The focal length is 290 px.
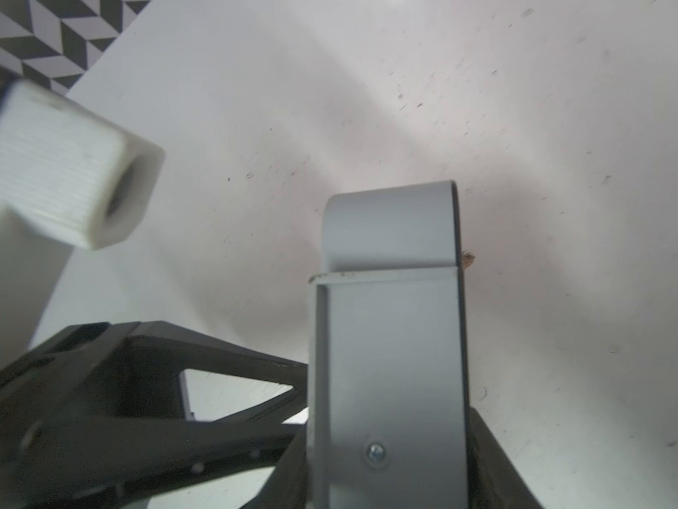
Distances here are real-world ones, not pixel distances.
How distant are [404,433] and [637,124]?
0.742 ft

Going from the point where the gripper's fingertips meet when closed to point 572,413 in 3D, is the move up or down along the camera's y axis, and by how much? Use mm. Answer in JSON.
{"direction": "down", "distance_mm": 32}

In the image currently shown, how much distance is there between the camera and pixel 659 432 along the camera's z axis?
0.14 metres

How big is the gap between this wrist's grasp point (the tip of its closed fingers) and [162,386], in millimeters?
91

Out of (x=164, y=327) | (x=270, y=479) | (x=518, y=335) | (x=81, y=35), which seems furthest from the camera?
(x=81, y=35)

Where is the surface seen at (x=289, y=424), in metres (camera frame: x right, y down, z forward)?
(-0.018, 0.058, 0.106)

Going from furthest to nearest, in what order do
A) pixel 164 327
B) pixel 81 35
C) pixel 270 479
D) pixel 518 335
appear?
1. pixel 81 35
2. pixel 518 335
3. pixel 164 327
4. pixel 270 479

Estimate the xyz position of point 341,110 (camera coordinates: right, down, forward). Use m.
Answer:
(0.003, -0.098, 0.212)

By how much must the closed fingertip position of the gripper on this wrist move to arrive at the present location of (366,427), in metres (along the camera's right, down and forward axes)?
(-0.003, -0.010, -0.020)

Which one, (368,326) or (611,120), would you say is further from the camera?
(611,120)

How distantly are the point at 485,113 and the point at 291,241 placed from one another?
157 mm

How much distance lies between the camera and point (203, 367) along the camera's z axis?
13.1 cm

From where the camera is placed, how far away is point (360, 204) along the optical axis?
0.09 meters

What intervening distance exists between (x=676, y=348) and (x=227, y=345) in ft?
0.79

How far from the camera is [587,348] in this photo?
0.496 feet

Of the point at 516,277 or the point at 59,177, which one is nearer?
the point at 59,177

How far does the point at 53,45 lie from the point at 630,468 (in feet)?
1.91

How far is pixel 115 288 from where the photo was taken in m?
0.25

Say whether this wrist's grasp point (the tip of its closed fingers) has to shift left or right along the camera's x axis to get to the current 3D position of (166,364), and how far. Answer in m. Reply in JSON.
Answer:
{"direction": "left", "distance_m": 0.082}

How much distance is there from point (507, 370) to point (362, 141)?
168mm

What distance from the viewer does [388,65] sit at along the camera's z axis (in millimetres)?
210

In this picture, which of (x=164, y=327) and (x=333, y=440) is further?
(x=164, y=327)

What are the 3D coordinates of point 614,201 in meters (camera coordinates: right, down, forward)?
(0.168, -0.031, 0.159)

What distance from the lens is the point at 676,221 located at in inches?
5.86

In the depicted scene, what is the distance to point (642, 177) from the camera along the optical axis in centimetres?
15.7

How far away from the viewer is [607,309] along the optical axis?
15.1cm

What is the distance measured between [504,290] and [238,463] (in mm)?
159
